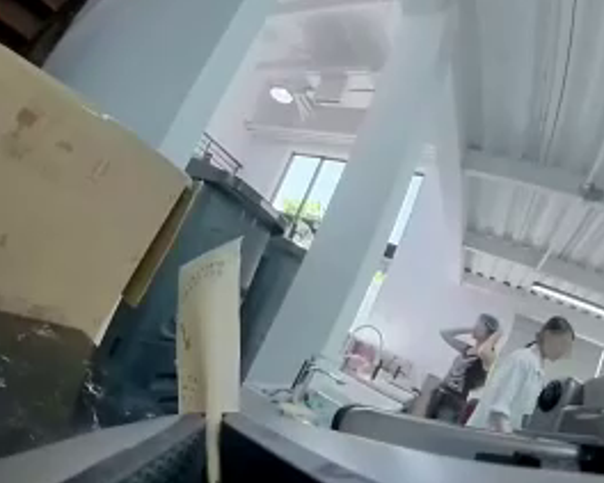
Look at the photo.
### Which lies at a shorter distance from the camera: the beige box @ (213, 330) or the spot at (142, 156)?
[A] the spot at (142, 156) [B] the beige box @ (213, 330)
[B] the beige box @ (213, 330)

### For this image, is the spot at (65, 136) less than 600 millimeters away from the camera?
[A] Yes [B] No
[A] Yes

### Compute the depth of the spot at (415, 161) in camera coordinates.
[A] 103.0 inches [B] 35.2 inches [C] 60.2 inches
[C] 60.2 inches

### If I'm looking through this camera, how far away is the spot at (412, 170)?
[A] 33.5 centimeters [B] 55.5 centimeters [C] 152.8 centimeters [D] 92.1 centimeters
[C] 152.8 centimeters

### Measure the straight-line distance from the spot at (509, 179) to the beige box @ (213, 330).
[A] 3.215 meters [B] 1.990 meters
[A] 3.215 meters

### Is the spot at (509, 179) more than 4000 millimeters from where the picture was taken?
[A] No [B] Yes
[A] No

